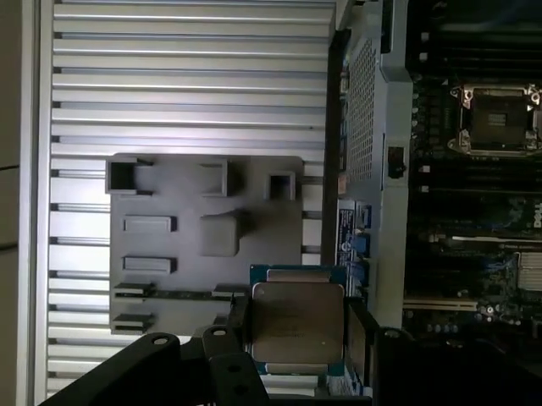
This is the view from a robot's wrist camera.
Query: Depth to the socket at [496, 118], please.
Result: 35.2cm
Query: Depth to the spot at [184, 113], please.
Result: 38.2cm
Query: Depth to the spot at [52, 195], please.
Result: 38.9cm
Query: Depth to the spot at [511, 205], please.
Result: 35.6cm
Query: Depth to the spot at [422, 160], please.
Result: 35.5cm
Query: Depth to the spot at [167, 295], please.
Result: 37.1cm
